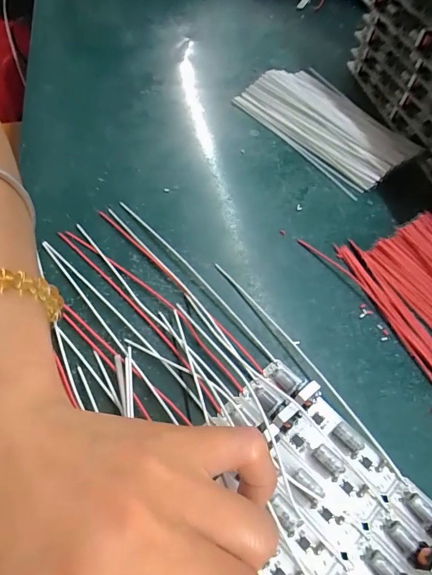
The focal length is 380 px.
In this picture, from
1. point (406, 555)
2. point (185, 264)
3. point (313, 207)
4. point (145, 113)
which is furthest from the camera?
point (145, 113)

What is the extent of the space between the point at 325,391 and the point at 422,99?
0.753 ft

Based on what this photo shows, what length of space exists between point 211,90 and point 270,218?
0.142 metres

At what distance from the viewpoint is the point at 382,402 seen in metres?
0.186

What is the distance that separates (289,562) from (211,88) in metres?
0.323

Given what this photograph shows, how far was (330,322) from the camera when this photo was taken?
209 millimetres

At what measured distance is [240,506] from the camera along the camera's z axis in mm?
117

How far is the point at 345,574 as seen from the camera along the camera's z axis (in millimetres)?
144

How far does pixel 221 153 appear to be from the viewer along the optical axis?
0.279 meters

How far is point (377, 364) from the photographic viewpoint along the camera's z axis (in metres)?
0.198

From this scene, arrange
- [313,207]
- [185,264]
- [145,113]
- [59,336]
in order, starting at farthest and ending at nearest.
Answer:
[145,113]
[313,207]
[185,264]
[59,336]

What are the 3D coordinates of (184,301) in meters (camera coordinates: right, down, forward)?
(-0.018, 0.008, 0.209)

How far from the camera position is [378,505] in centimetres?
15.9

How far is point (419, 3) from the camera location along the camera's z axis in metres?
0.264

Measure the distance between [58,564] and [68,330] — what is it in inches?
4.73

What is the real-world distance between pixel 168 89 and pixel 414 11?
184 millimetres

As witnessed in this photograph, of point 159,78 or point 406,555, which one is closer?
point 406,555

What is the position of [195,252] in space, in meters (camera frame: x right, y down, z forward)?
(-0.012, -0.021, 0.230)

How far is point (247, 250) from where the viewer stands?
0.232m

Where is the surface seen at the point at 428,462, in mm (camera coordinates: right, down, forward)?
(97, 80, 172)

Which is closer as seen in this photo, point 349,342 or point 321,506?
point 321,506

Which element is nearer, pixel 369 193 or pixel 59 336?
pixel 59 336

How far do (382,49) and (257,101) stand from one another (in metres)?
0.104
